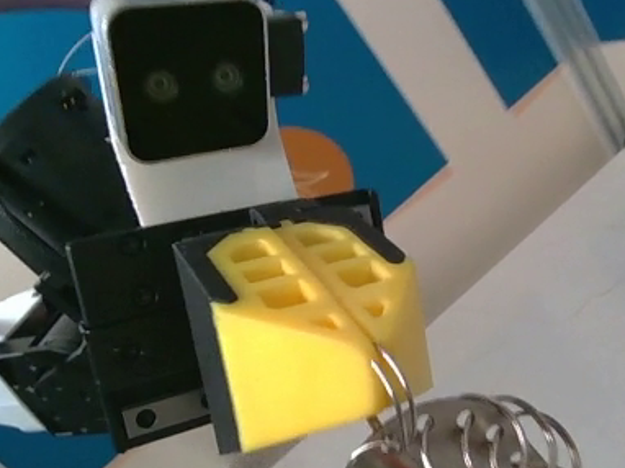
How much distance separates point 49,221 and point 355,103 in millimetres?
599

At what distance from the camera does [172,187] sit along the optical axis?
18.6 cm

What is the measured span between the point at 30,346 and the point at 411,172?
60.8cm

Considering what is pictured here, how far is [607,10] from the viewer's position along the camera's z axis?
78.8cm

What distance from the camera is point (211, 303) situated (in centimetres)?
14.1

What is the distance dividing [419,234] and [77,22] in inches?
18.75

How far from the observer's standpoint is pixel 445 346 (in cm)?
76.7

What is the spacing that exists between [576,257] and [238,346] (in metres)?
0.681

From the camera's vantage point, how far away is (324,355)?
12.8cm

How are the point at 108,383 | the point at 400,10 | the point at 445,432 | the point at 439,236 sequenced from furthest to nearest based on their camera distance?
the point at 439,236
the point at 400,10
the point at 108,383
the point at 445,432

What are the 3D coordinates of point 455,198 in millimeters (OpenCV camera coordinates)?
(195, -47, 870)

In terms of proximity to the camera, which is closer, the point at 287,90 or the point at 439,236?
the point at 287,90

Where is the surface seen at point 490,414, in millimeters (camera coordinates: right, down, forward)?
(39, 40, 137)

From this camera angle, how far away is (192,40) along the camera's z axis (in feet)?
0.562

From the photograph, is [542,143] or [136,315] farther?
[542,143]

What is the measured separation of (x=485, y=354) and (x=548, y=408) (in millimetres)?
130

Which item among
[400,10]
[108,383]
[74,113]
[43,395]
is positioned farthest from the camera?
[400,10]

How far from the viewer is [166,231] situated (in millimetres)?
182

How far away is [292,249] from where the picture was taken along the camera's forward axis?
0.532ft

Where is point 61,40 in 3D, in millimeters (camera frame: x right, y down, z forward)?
(-263, -202, 709)

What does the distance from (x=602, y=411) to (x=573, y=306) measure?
0.507 feet

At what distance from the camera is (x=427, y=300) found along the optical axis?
0.891m
